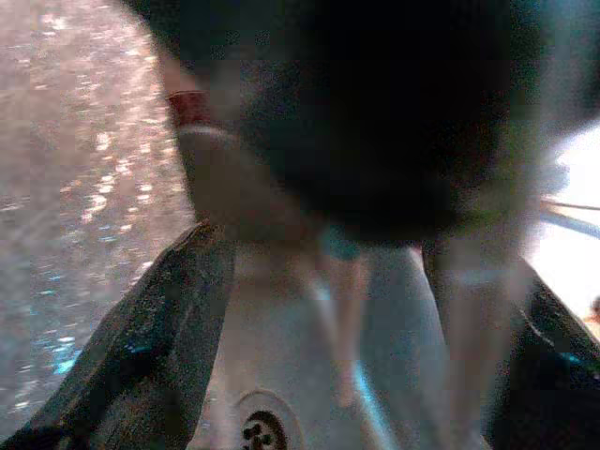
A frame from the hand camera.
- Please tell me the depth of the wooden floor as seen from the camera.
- not in frame
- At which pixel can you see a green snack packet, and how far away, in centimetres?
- no green snack packet visible
